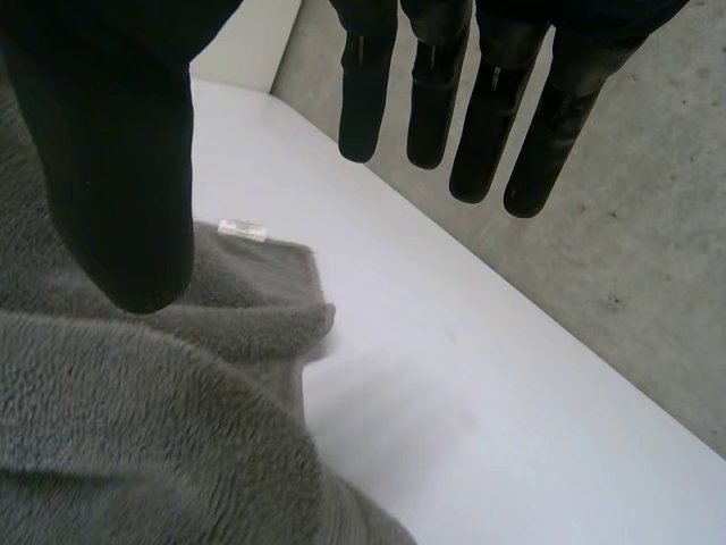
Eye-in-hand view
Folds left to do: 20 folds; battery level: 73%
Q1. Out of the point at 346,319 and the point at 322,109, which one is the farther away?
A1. That's the point at 322,109.

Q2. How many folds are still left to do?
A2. 20 folds

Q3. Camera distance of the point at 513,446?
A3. That's 15.1 inches.

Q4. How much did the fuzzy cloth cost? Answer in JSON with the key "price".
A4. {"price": "can't tell from the photo"}

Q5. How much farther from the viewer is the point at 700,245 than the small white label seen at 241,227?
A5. Close to 3.1 inches.

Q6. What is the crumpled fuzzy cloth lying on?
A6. A white surface

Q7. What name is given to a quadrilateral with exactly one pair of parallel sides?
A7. A trapezoid (or trapezium)

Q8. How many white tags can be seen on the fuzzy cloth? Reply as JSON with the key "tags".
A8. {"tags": 1}

